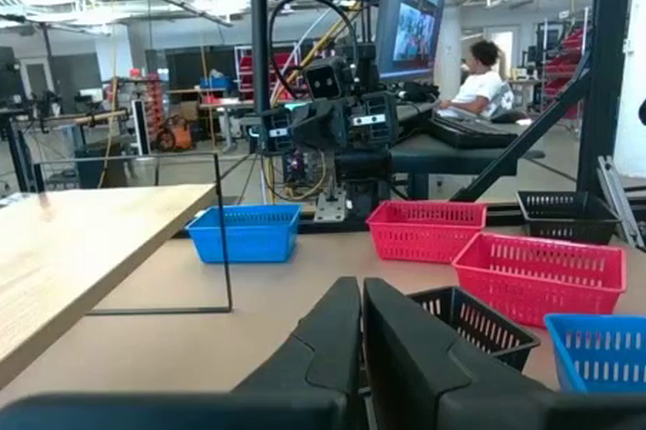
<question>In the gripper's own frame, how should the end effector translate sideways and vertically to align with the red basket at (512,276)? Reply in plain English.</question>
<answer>The alignment correction needed for the red basket at (512,276) in gripper coordinates is 17.5 centimeters right and 15.0 centimeters down.</answer>
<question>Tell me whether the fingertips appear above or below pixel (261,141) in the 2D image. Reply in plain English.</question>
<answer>The fingertips appear below pixel (261,141) in the 2D image.</answer>
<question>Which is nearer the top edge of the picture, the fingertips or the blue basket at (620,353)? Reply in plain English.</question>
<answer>The fingertips are nearer the top of the picture than the blue basket at (620,353).</answer>
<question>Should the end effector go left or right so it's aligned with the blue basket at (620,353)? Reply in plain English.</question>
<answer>The blue basket at (620,353) lies to the gripper's right.</answer>
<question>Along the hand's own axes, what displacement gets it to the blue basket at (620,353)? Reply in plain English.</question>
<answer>The fingertips will meet the blue basket at (620,353) after a gripper-frame move of 23.3 centimeters right, 17.4 centimeters down and 21.4 centimeters forward.</answer>
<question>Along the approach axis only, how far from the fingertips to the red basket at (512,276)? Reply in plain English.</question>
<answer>In the pointing direction, the distance still to close between the jaws and the red basket at (512,276) is 30.1 centimeters.</answer>
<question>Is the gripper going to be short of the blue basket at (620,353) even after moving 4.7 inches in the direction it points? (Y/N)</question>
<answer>Y</answer>
